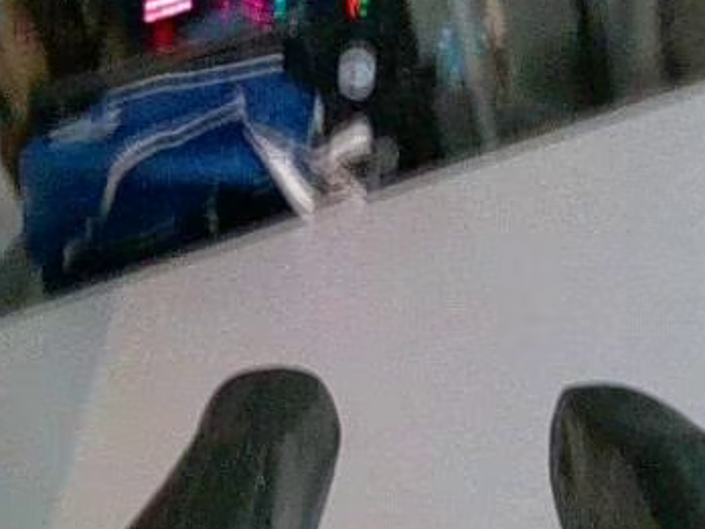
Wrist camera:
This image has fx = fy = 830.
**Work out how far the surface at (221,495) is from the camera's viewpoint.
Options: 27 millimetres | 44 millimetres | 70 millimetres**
70 millimetres

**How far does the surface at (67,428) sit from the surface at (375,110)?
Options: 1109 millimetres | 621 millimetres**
621 millimetres

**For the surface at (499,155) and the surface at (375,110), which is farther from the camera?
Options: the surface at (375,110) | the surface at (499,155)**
the surface at (375,110)

